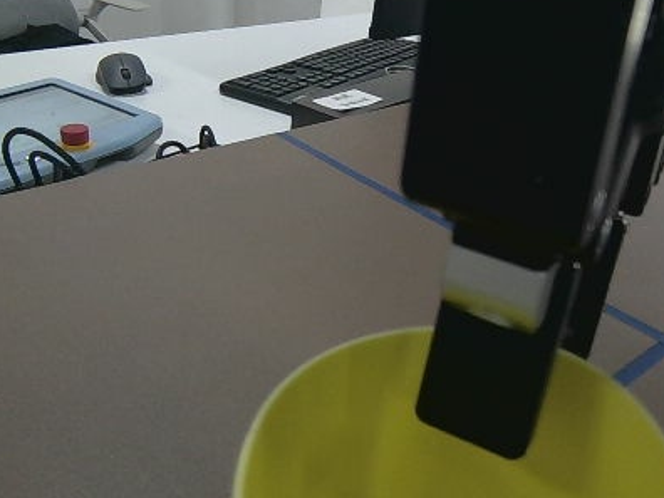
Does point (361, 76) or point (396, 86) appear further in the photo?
point (361, 76)

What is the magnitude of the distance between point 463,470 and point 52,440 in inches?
10.18

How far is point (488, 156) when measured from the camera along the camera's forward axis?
11.0 centimetres

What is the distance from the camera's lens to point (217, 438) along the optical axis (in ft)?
1.246

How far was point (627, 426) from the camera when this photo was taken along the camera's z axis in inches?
5.96

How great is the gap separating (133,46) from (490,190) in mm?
1284

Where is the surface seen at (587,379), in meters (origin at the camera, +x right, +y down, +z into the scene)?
(0.052, 0.026, 0.156)

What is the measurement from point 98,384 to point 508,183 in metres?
0.338

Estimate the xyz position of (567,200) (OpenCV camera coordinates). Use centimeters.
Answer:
(3.3, -0.7, 10.8)

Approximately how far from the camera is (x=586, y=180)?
0.105 m

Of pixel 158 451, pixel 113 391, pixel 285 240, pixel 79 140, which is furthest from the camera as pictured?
pixel 79 140

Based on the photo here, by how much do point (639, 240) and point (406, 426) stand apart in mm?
465

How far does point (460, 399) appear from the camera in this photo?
131 mm

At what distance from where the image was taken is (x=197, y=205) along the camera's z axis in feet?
1.924

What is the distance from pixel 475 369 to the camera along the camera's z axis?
0.420 ft

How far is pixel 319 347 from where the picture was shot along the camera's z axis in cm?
44.4

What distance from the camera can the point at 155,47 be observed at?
130.0 cm

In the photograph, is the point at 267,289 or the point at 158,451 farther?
the point at 267,289

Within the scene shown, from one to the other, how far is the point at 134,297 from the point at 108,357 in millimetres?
58

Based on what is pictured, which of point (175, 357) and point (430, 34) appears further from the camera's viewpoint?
point (175, 357)

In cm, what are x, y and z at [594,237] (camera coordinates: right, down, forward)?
(4.0, -0.2, 11.6)

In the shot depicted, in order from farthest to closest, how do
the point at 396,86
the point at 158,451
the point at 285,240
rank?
the point at 396,86 → the point at 285,240 → the point at 158,451
